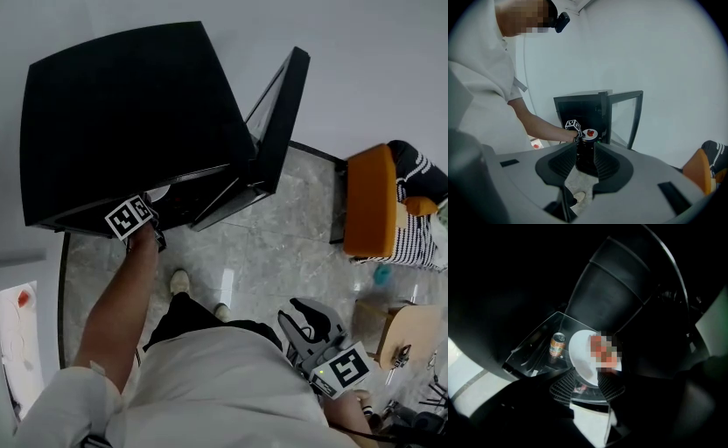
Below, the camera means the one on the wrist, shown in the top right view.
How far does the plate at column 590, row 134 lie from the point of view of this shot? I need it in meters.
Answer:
Around 0.619 meters.
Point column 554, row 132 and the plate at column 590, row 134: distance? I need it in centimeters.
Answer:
Around 34.6 centimeters.
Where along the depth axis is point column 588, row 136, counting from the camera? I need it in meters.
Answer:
Around 0.597 meters.
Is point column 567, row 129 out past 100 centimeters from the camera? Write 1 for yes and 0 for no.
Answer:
0
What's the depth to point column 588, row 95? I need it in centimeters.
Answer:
Around 35.9 centimeters.
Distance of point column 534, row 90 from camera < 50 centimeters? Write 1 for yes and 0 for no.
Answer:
0
